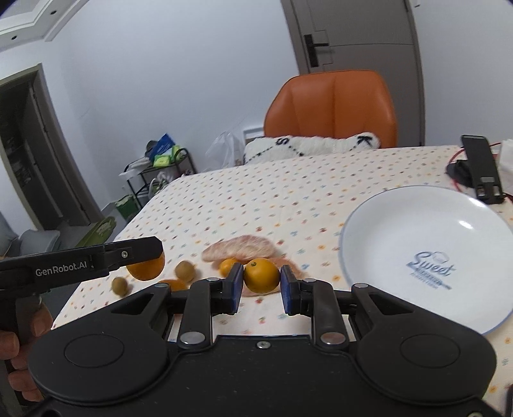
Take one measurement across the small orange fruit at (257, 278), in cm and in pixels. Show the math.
True size ~ 2.0 cm
Endpoints: (248, 288), (273, 263)
Size in the image = sqrt((273 - 248)**2 + (288 - 263)**2) = 35 px
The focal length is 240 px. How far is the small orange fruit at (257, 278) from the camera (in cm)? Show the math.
Distance from the camera = focal length * true size / size in the image = 240 * 2.0 / 35 = 13.7 cm
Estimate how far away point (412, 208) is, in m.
0.254
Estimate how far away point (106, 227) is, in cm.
215.3
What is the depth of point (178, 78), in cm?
155.8
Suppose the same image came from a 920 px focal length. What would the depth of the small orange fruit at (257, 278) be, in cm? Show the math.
Distance from the camera = focal length * true size / size in the image = 920 * 2.0 / 35 = 52.6 cm
